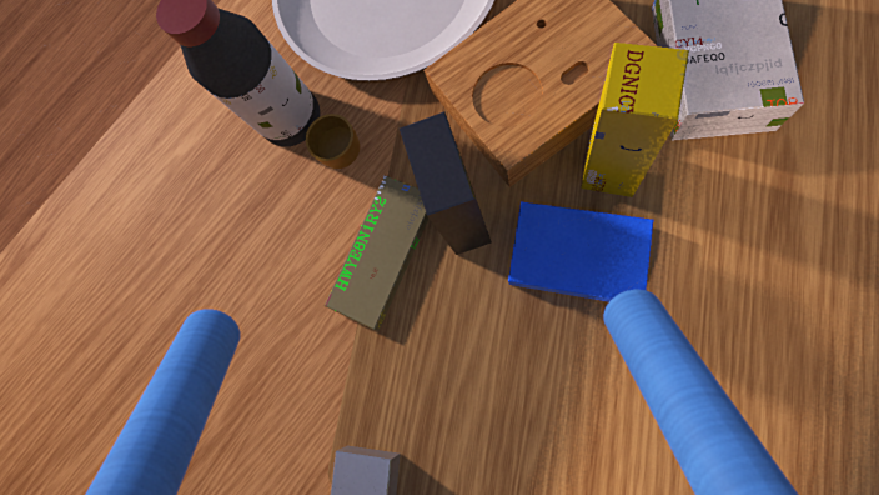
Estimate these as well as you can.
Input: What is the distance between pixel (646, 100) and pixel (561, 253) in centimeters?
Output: 12.4cm
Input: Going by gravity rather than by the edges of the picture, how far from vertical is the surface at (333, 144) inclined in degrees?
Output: 90°
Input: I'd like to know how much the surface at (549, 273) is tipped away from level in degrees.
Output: 0°
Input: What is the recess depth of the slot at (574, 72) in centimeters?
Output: 0.5cm
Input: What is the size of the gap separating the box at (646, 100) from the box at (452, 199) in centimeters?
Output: 6.7cm
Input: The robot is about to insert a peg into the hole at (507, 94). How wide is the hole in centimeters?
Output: 4.5cm
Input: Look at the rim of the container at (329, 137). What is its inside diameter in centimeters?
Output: 3.2cm
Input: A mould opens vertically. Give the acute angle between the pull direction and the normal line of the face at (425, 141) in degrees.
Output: 0°
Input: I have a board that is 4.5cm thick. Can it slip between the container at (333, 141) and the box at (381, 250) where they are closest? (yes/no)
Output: No
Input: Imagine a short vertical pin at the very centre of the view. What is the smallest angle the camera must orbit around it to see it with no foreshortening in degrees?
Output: 76°
